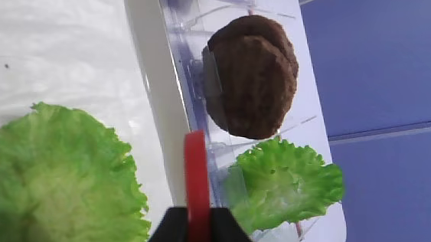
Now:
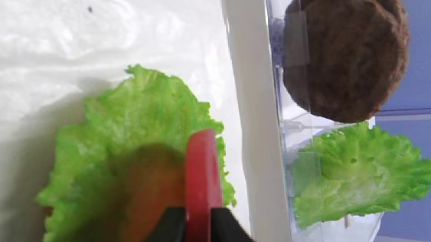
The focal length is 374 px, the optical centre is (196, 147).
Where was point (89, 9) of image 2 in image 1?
[6, 66]
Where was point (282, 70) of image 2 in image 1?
[204, 100]
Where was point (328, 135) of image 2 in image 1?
[250, 151]
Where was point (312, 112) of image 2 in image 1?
[231, 133]
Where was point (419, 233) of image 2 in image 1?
out of view
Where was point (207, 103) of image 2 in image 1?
[113, 128]
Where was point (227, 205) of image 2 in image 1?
[141, 211]
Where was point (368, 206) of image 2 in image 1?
[297, 212]
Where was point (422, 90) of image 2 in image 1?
[383, 111]
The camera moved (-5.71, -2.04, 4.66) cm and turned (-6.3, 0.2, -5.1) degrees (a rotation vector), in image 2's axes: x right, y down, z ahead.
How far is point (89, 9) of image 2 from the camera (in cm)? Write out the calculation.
In image 1: (6, 66)
Lens distortion: small
Corrected for the turn = (6, 66) rotated by (6.3, -0.2, 5.1) degrees = (8, 4)
Disparity in x = 8 - 89 = -81 px
Pixels from centre = 8 - 196 = -188 px
Depth = (focal length · move right - pixels from centre · move ahead) / disparity = (374 · (-5.71) - (-188) · 4.66) / (-81) = (-2135.54 - (-876.08)) / (-81) = -1259.46 / (-81) = 15.5 cm
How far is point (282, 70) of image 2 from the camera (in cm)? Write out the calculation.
In image 1: (204, 100)
Lens distortion: small
Corrected for the turn = (204, 100) rotated by (6.3, -0.2, 5.1) degrees = (209, 58)
Disparity in x = 209 - 282 = -73 px
Pixels from centre = 209 - 196 = 13 px
Depth = (focal length · move right - pixels from centre · move ahead) / disparity = (374 · (-5.71) - 13 · 4.66) / (-73) = (-2135.54 - 60.58) / (-73) = -2196.12 / (-73) = 30.1 cm
